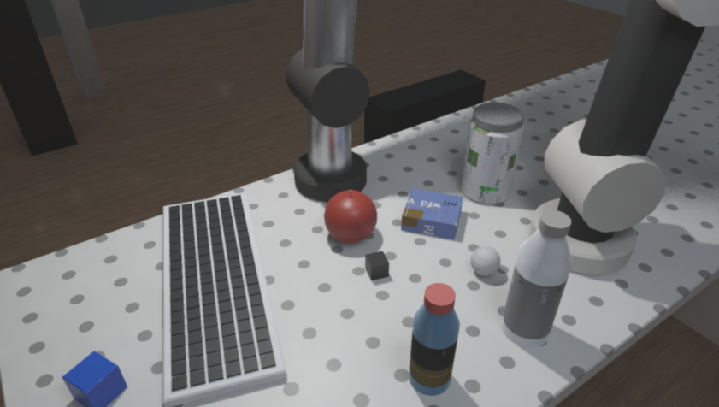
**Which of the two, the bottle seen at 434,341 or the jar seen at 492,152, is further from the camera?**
The jar.

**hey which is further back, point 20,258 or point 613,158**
Point 20,258.

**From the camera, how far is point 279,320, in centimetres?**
64.5 centimetres.

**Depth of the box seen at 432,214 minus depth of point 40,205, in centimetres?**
-162.5 centimetres.

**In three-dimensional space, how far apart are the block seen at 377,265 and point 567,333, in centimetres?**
24.7 centimetres.

